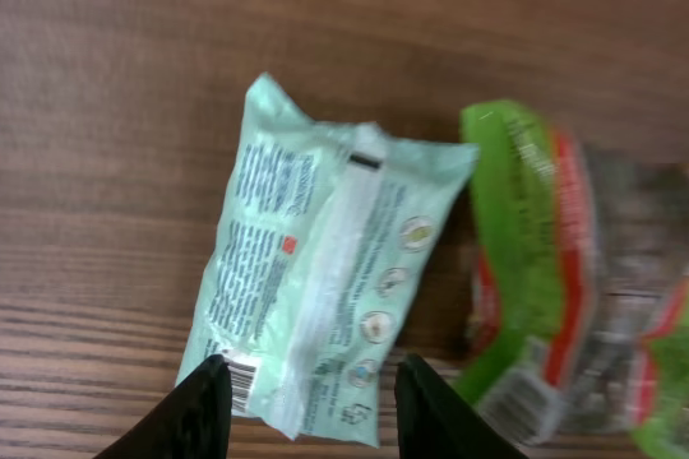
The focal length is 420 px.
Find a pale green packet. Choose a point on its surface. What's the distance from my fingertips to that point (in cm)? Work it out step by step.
Where the fingertips would meet: pixel (312, 376), depth: about 9.5 cm
Pale green packet: pixel (342, 191), depth: about 13.3 cm
Ahead = object depth - fingertip depth = 13.3 - 9.5 = 3.8 cm
Right of the fingertips: about 0.9 cm
Down from the fingertips: about -4.6 cm
Total distance = sqrt(ahead^2 + right^2 + down^2) = sqrt(3.8^2 + 0.9^2 + (-4.6)^2) = 6.0 cm
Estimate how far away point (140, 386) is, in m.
0.17
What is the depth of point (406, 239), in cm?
13.5
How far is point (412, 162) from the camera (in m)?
0.14
